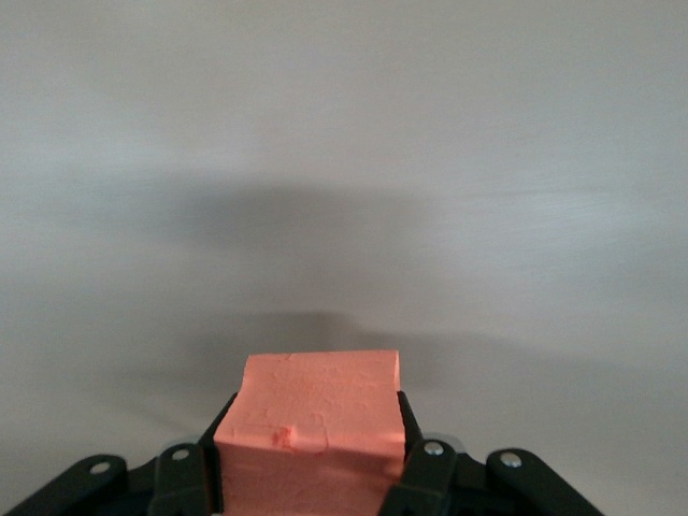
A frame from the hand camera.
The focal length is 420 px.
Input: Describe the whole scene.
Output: A black gripper with visible silver screws holds a salmon-orange block at the bottom of the view. Behind it is a plain, light grey surface with soft shadows and faint reflections. Nothing else is in view.
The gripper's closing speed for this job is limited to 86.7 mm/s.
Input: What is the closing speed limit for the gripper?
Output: The gripper's closing speed limit is 86.7 mm/s.
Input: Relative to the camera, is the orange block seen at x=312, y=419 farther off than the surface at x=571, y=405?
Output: No
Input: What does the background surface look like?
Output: It is a plain, smooth, light grey surface with soft shadows and a slight sheen.
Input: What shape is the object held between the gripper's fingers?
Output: A rectangular block
